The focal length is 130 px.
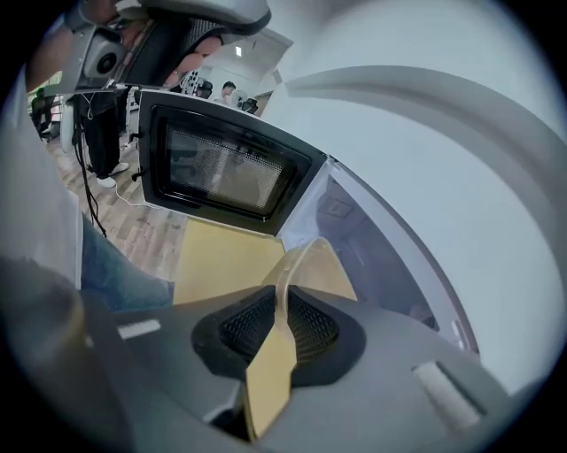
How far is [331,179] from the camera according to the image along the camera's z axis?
0.831 feet

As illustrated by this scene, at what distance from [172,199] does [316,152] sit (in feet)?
1.040

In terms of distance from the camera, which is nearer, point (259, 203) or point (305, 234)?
point (259, 203)

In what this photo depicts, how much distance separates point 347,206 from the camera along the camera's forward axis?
386 mm

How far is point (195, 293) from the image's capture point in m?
0.200

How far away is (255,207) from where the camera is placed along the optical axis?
30.7cm

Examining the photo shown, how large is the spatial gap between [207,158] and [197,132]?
52 mm

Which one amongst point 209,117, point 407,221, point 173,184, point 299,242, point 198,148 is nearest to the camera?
point 407,221

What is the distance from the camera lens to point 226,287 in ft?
0.767

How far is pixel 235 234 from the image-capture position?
319 mm

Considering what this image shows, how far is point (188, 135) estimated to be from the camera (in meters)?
0.172

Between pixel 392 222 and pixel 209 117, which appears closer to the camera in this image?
pixel 392 222

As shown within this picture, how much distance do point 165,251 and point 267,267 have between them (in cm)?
97.7

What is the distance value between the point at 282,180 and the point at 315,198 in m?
0.084

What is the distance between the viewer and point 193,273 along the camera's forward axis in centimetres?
21.9

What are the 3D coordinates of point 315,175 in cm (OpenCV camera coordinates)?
(6.3, -9.5, 25.3)

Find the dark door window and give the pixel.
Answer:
(226, 168)

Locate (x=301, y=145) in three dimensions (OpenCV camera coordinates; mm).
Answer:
(30, -133, 208)
